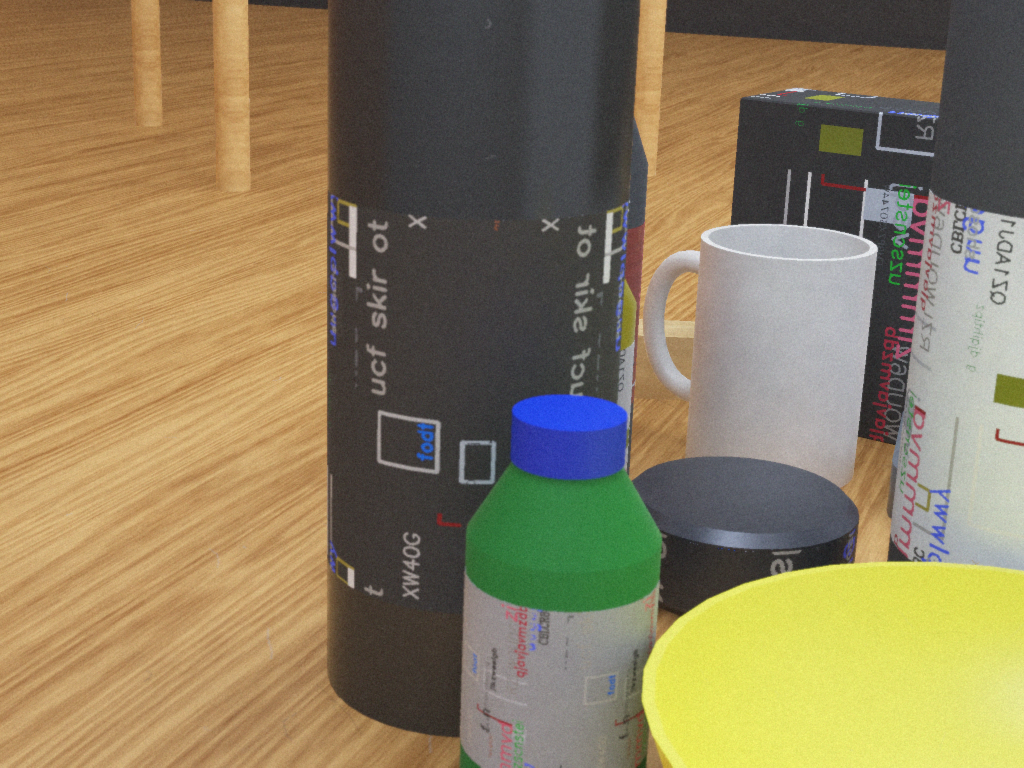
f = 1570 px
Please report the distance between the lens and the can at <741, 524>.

21.1 in

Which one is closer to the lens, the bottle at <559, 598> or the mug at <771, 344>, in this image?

the bottle

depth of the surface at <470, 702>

16.5 in

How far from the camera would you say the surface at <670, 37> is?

117.1 in

